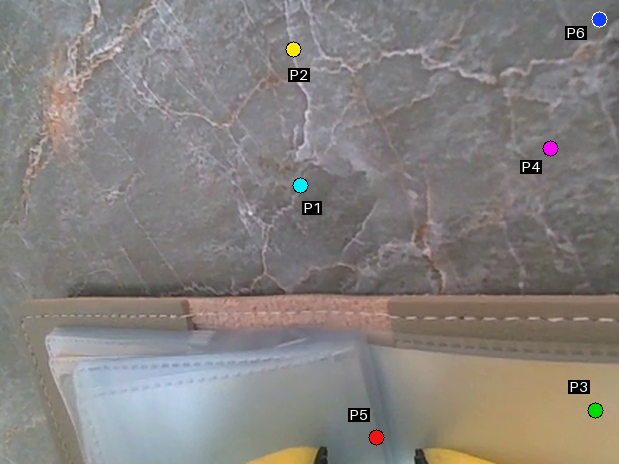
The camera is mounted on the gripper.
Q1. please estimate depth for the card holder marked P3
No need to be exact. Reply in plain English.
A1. From the viewpoint of this photo, the card holder marked P3 is 71 mm away.

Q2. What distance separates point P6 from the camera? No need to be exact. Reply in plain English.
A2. The range from the camera to point P6 is 63 mm.

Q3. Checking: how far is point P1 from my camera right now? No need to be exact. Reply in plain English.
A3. Point P1 sits 93 mm from the camera.

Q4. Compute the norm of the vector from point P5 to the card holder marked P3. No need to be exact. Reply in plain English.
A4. The 3D distance between point P5 and the card holder marked P3 comes to 35 mm.

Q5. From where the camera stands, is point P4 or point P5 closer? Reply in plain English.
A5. Comparing how far point P4 and point P5 are from the camera, the nearer is point P4.

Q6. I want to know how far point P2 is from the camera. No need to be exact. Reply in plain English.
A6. Looking through the camera, point P2 is about 88 mm away.

